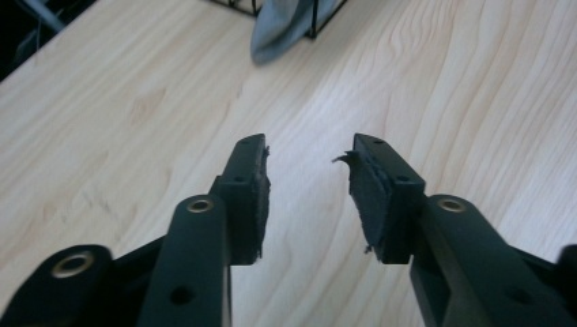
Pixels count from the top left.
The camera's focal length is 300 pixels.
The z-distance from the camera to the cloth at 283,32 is 230 mm.
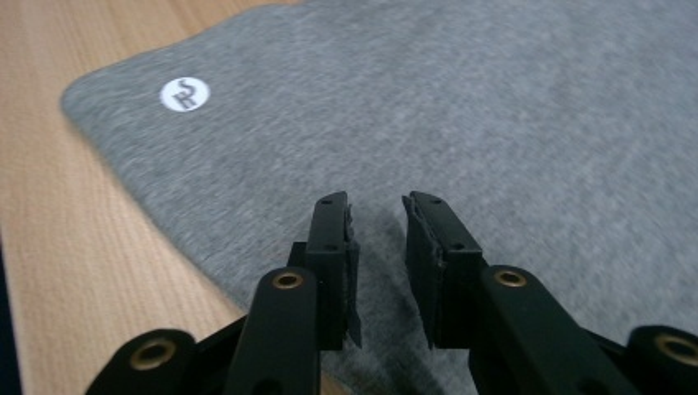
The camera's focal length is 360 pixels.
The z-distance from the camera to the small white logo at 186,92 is 143 mm.
